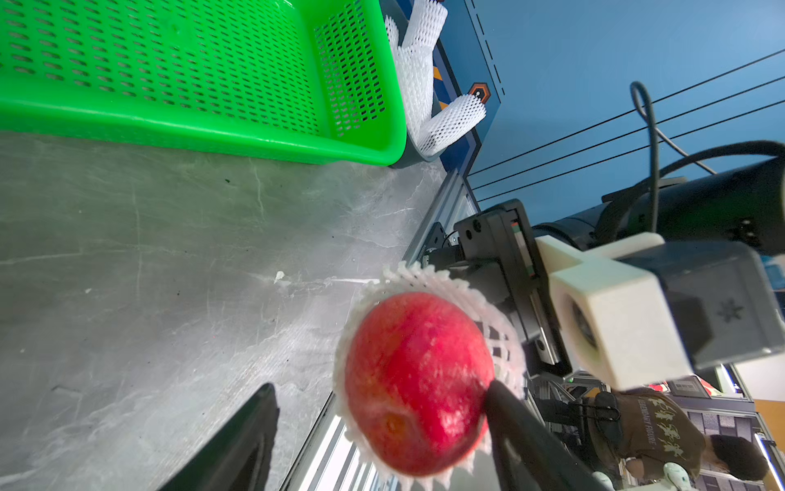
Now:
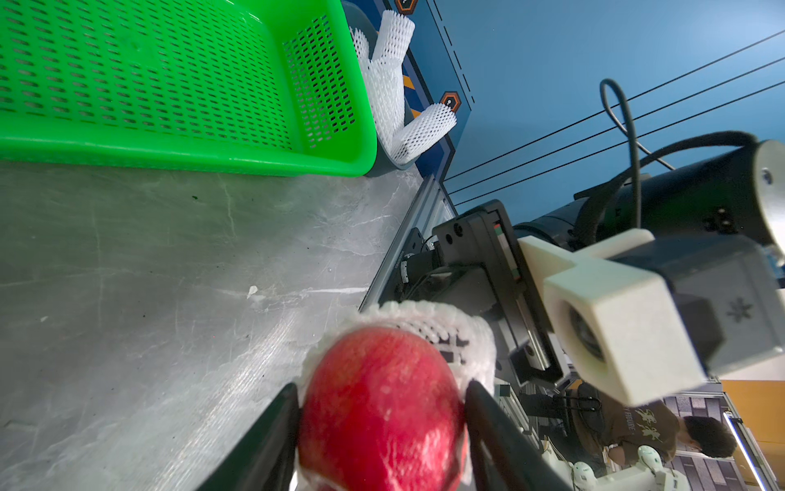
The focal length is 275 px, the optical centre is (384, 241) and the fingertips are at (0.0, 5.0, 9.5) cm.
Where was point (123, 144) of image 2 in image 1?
[163, 119]
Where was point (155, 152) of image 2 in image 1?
[192, 128]
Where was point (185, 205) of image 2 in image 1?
[218, 187]
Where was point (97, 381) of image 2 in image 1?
[135, 354]
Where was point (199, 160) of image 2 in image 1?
[234, 139]
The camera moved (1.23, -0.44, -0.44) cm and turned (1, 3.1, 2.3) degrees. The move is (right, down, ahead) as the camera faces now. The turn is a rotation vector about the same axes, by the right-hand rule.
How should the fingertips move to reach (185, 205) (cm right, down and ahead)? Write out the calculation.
In image 1: (218, 187)
Lens distortion: small
Corrected for the turn = (218, 187) rotated by (-1, -3.1, -2.3) degrees = (196, 197)
Disparity in x = 196 - 185 = 11 px
Pixels from centre = 196 - 384 = -188 px
Depth = (focal length * move right - pixels from centre * move ahead) / disparity = (275 * 1.23 - (-188) * (-0.44)) / 11 = (338.25 - 82.72) / 11 = 255.53 / 11 = 23.2 cm
Right of the camera ≈ -16.8 cm
Down from the camera ≈ -2.8 cm
Offset = (right, down, depth) - fingertips = (-16.8, -2.8, 23.2) - (0.0, 5.0, 9.5) = (-16.8, -7.8, 13.7) cm
Would the fingertips close on that exact spot? no
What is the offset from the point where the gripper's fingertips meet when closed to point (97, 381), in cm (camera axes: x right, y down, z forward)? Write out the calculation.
In image 1: (135, 354)
Lens distortion: small
Corrected for the turn = (135, 354) rotated by (-1, -3.1, -2.3) degrees = (110, 377)
Disparity in x = 110 - 97 = 13 px
Pixels from centre = 110 - 384 = -274 px
Depth = (focal length * move right - pixels from centre * move ahead) / disparity = (275 * 1.23 - (-274) * (-0.44)) / 13 = (338.25 - 120.56) / 13 = 217.69 / 13 = 16.7 cm
Right of the camera ≈ -17.4 cm
Down from the camera ≈ 8.0 cm
Offset = (right, down, depth) - fingertips = (-17.4, 8.0, 16.7) - (0.0, 5.0, 9.5) = (-17.4, 3.0, 7.2) cm
Would the fingertips close on that exact spot? no
